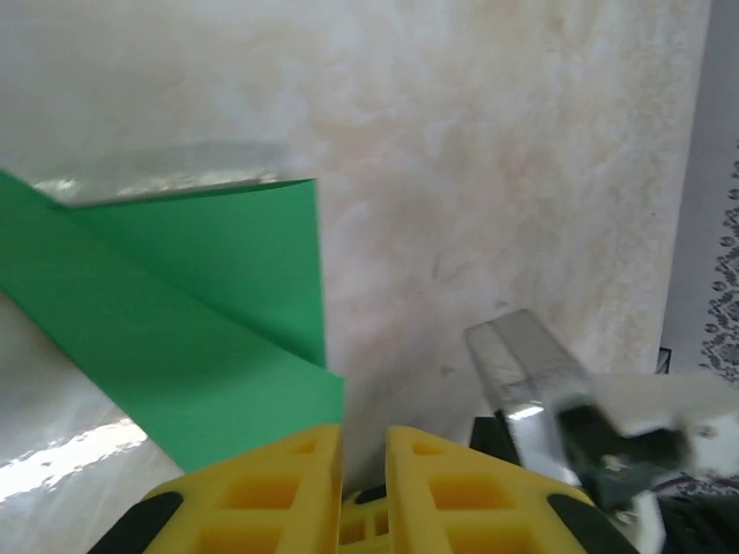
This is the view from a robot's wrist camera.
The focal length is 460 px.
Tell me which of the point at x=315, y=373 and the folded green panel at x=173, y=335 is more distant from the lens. point at x=315, y=373
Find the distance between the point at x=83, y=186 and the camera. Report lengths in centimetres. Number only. 9.7
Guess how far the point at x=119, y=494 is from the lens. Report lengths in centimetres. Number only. 11.4
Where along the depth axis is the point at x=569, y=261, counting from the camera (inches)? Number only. 12.1
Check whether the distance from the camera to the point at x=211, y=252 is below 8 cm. no
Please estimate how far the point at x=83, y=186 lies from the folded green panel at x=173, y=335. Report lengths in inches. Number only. 1.6
